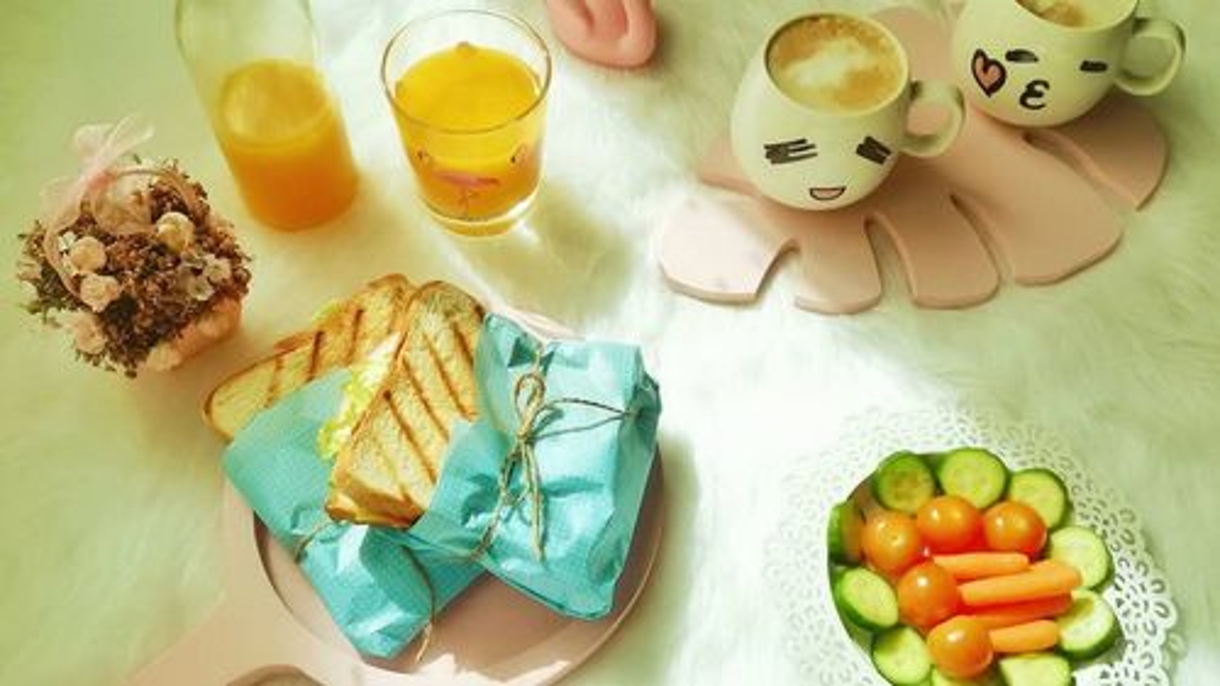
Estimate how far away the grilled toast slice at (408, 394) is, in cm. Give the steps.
Endpoints: (467, 293), (366, 523)
Physical size ≈ 14.8 cm
Size in pixels = sqrt((467 - 366)^2 + (523 - 293)^2) = 251 px
Focal length ≈ 1260 px
Depth = focal length * physical size / size in pixels = 1260 * 14.8 / 251 = 74.3 cm
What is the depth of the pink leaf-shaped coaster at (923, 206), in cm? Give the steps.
Endpoints: (700, 161), (1168, 158)
Physical size ≈ 32.6 cm
Size in pixels = sqrt((1168 - 700)^2 + (161 - 158)^2) = 468 px
Depth = focal length * physical size / size in pixels = 1260 * 32.6 / 468 = 87.8 cm
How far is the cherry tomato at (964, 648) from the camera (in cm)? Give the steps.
Endpoints: (926, 646), (993, 647)
Physical size ≈ 3.7 cm
Size in pixels = sqrt((993 - 926)^2 + (647 - 646)^2) = 67 px
Depth = focal length * physical size / size in pixels = 1260 * 3.7 / 67 = 69.6 cm
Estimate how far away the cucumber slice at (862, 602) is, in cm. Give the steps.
Endpoints: (834, 599), (896, 599)
Physical size ≈ 3.6 cm
Size in pixels = 896 - 834 = 62 px
Depth = focal length * physical size / size in pixels = 1260 * 3.6 / 62 = 73.2 cm
